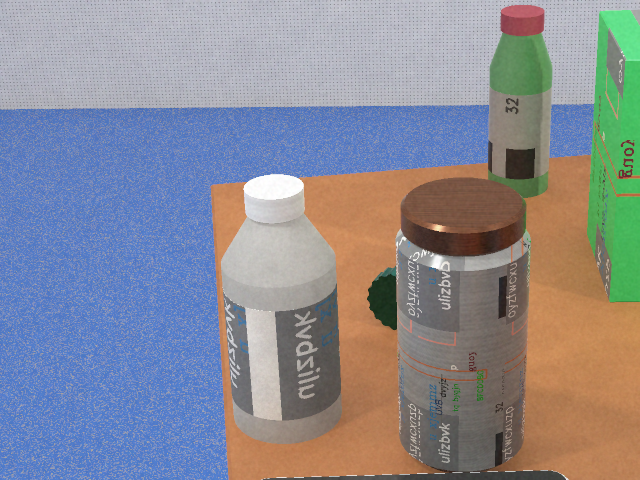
The spot at <47, 124>: less than 2 metres from camera? True or false?
False.
What's the depth to the bottle @ <281, 318>, in m? A rough figure will do. Number only.
0.7
What is the depth value of the jar @ <462, 323>, in m? A rough figure will do. Number only.
0.6
Tell me the distance from the viewpoint to the spot at <146, 172>. I need it in m. A rough figure will do. Number only.
3.0
